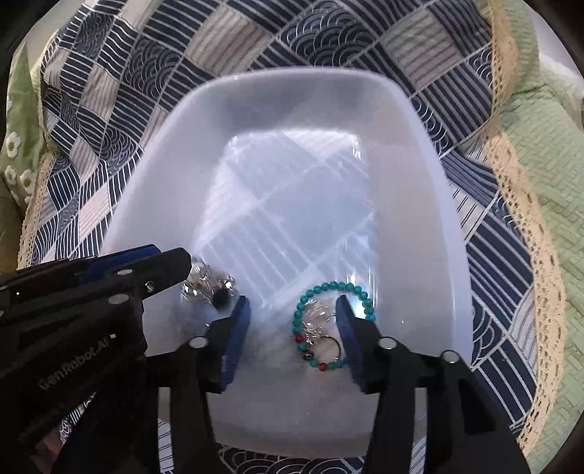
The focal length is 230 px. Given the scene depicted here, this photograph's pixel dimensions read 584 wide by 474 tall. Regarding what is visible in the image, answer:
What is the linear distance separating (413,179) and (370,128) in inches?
3.89

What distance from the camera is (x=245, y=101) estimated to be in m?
0.201

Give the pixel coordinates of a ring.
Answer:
(330, 346)

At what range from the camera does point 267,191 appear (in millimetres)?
196

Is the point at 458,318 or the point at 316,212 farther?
the point at 316,212

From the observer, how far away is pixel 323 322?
0.141m

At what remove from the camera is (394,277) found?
0.134 meters

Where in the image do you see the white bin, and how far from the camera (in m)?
(420,153), 0.113 m

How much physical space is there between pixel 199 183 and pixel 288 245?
0.348 feet

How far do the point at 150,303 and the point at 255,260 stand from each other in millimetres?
87

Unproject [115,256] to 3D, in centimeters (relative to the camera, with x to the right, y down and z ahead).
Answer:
(-9.7, 0.8, 9.8)

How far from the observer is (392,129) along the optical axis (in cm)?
14.8

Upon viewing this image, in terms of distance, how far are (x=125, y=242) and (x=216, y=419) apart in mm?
141

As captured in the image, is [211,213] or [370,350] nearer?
[370,350]

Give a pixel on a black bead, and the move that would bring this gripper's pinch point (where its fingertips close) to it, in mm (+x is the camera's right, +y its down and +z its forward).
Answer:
(221,297), offset (-51, 3, 25)

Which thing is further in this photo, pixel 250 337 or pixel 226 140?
pixel 226 140

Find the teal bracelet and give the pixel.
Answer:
(327, 286)

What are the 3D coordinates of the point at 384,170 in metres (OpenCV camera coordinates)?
(0.076, -0.058, 0.165)

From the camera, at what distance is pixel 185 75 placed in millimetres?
181

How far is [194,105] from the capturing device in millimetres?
178

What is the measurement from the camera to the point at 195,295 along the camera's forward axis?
6.30 inches
